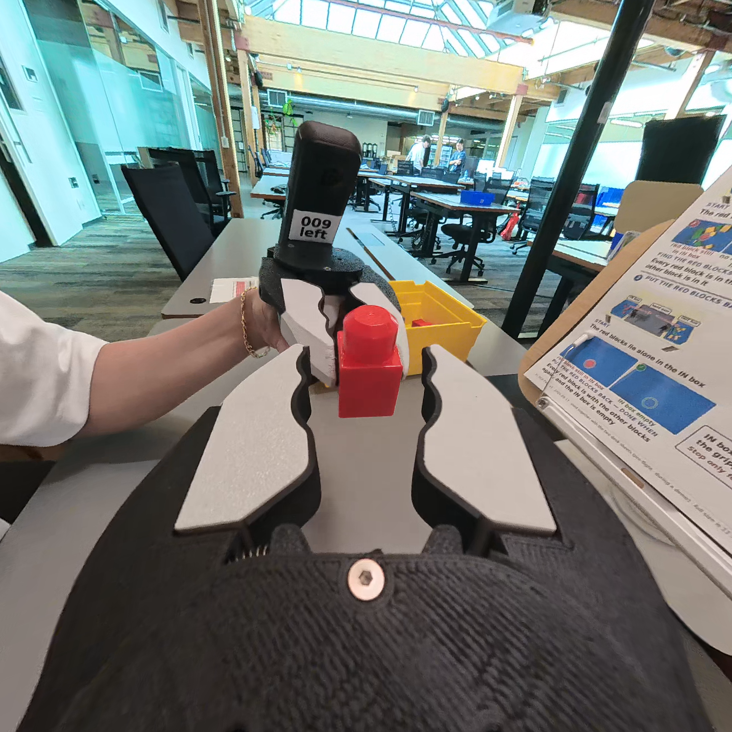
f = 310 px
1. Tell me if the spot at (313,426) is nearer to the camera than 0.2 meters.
No
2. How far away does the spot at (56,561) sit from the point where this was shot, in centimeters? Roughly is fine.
Looks like 27 centimeters.
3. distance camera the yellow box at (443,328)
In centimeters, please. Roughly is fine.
Maybe 49 centimeters.
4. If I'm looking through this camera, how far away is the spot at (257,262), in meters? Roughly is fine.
About 1.01 meters from the camera.
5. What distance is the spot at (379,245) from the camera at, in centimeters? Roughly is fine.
Its depth is about 136 centimeters.
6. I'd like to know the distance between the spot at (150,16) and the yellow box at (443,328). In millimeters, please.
~7567 millimeters
